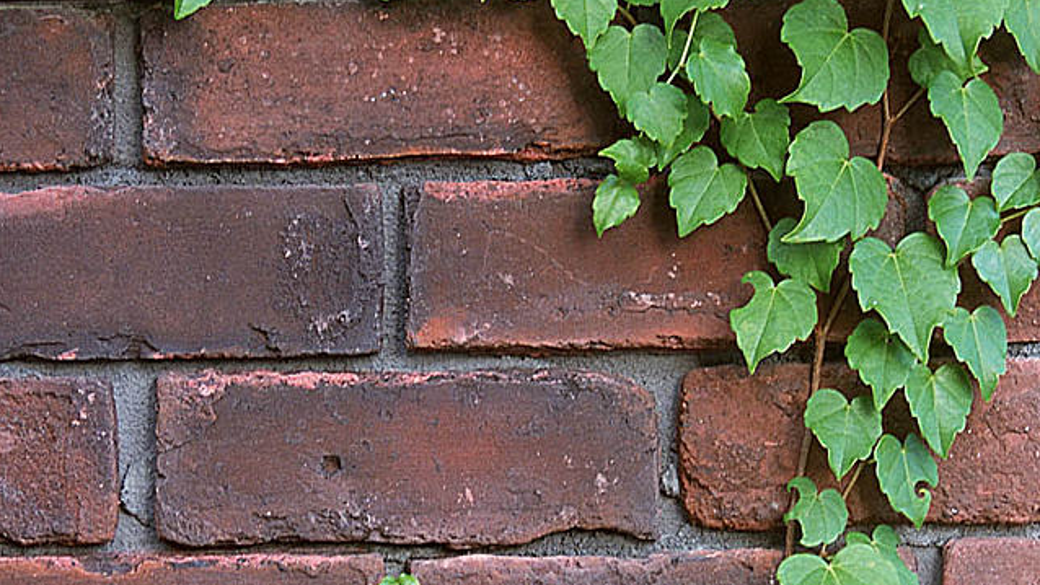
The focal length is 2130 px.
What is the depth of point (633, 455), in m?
0.894
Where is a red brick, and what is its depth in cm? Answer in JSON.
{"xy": [405, 457], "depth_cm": 89.0}
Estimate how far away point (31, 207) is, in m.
0.885
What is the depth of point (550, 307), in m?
0.890
